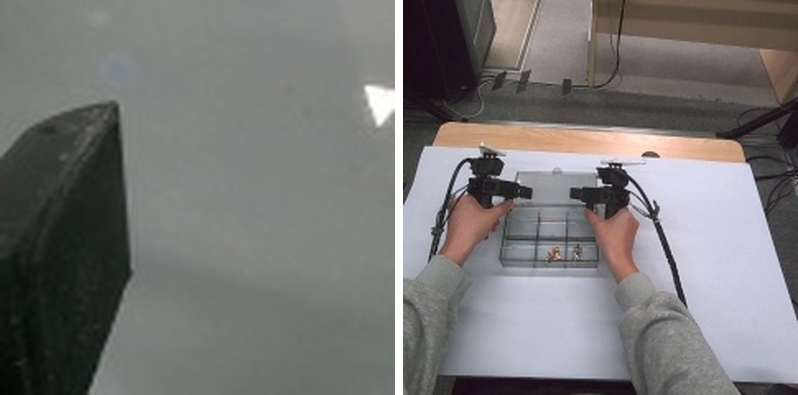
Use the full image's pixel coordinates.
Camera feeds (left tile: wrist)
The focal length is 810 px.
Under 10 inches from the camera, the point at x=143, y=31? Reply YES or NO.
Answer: YES
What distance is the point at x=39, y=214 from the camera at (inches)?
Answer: about 3.0 inches
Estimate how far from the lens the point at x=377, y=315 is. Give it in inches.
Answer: about 4.7 inches
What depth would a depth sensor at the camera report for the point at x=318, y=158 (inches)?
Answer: about 5.3 inches
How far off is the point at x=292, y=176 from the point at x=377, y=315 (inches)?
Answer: about 1.1 inches
